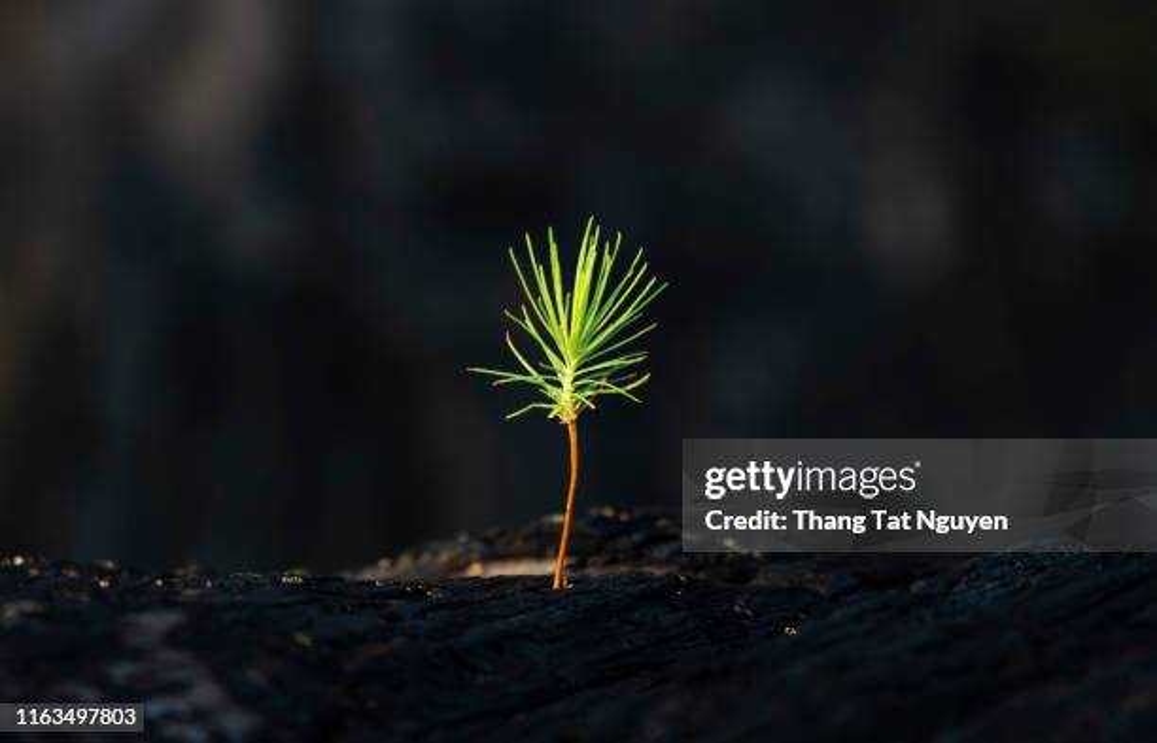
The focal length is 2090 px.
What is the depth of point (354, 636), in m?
0.355
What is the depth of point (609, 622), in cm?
38.6
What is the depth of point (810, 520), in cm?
49.6
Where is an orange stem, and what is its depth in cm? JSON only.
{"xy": [569, 505], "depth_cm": 39.5}
